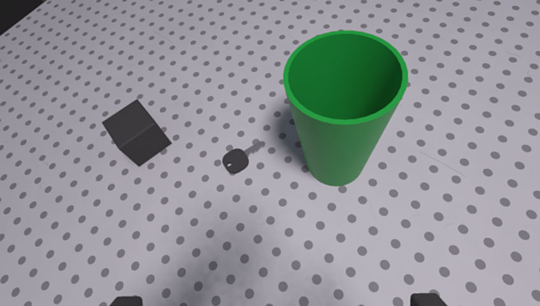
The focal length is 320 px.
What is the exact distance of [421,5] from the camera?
0.348m

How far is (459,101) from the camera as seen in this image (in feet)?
0.937

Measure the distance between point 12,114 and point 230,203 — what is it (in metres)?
0.282

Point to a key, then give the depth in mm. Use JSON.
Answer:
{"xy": [240, 157], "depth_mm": 285}

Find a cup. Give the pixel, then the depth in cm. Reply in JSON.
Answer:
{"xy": [342, 92], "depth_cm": 23.4}

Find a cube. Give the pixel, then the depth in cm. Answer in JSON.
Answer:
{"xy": [136, 133], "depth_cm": 27.0}

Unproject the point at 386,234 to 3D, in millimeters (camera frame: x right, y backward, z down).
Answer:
(89, -240, 61)

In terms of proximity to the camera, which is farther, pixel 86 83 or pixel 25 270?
pixel 86 83

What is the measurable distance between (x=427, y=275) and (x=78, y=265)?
271 millimetres

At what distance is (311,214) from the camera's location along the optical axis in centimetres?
25.5

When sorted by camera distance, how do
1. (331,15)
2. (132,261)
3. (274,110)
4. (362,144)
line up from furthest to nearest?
(331,15), (274,110), (132,261), (362,144)

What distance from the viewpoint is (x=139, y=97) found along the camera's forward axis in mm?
340

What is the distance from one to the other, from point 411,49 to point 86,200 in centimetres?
34.6

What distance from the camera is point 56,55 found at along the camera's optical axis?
0.392 metres

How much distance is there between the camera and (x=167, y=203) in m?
0.277

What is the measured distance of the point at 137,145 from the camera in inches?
10.92

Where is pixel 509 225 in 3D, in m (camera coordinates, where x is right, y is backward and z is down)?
(0.175, -0.231, 0.053)

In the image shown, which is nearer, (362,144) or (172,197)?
(362,144)

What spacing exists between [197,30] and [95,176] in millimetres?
202

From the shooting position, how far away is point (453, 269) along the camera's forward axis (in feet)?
0.731
